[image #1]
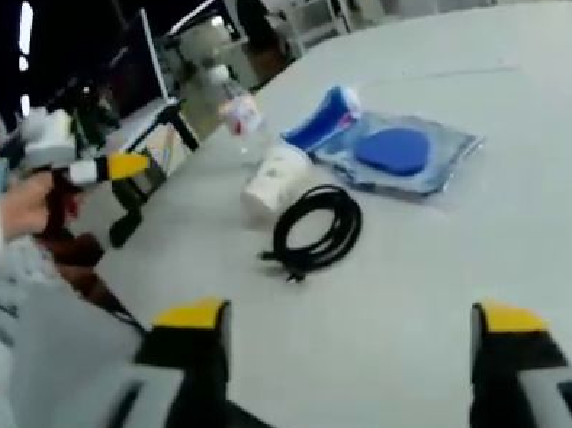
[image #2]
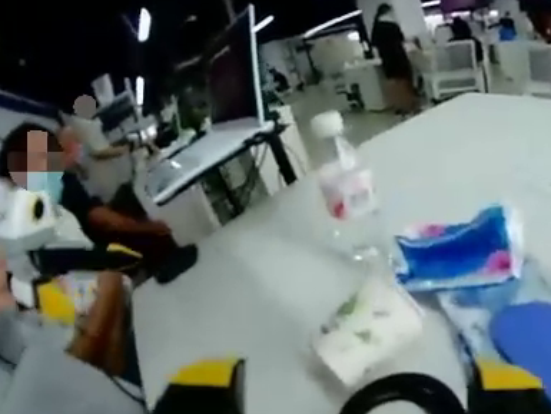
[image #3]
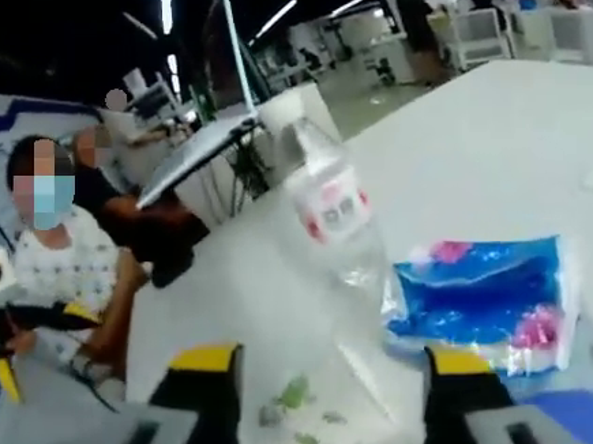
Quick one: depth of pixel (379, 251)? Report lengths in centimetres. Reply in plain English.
Roughly 24.5 cm.
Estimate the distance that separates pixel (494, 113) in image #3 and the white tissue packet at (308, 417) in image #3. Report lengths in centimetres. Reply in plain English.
I'd say 52.3 cm.
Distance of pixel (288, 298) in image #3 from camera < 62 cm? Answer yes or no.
Yes
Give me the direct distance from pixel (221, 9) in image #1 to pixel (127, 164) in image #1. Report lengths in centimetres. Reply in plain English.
Just about 607.3 cm.
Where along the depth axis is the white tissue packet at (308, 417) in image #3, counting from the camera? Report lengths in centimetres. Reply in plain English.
It's 12.1 cm away.
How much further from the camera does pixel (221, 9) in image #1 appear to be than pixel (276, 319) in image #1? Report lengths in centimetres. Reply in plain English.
458.3 cm farther.
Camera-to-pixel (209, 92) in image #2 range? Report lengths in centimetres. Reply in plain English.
80.0 cm or so.
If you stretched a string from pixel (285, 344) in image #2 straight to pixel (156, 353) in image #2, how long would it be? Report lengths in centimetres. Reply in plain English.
Approximately 20.3 cm.
